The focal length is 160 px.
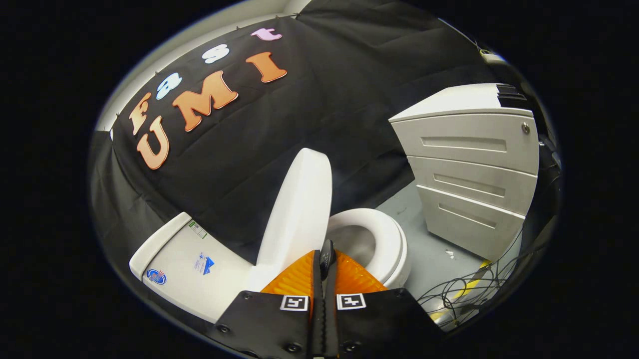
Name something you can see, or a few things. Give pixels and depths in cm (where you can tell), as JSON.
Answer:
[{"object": "open toilet seat", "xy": [389, 239], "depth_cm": 30.2}, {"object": "drawer cabinet", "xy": [470, 164]}, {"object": "toilet lid", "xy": [299, 204]}]

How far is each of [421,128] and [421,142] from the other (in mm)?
50

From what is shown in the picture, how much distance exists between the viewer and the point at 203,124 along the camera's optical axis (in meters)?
0.679

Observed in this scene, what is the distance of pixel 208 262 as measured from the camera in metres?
0.318

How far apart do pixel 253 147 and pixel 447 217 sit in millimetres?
958

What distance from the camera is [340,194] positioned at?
1037 mm

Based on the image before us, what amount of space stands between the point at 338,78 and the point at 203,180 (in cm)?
110.6

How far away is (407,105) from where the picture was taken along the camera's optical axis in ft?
3.155

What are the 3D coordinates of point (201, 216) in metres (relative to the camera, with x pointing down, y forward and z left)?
(0.228, 0.843, 0.804)

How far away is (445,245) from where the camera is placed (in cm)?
49.8

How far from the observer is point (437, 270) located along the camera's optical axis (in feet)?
1.407

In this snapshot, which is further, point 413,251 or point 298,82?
point 298,82

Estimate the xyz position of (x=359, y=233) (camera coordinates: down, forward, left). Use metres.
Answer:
(0.147, 0.425, -0.098)

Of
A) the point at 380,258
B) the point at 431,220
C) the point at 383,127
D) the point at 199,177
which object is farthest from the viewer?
the point at 383,127

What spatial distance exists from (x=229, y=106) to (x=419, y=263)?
1.282 meters

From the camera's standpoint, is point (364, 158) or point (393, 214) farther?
point (364, 158)

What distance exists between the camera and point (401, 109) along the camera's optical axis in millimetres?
965

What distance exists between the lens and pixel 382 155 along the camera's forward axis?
1047 millimetres
